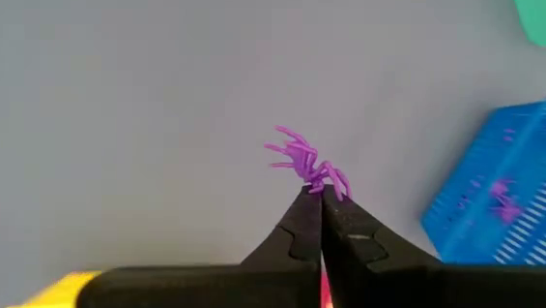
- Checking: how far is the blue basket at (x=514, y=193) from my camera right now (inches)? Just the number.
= 11.4
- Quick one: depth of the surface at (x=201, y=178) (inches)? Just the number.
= 10.4
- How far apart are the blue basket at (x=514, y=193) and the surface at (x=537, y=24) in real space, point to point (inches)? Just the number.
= 5.9
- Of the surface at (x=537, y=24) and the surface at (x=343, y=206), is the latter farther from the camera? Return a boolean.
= false
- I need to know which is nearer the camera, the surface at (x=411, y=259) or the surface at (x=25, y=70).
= surface at (x=411, y=259)
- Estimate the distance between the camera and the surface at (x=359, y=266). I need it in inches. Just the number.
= 2.4
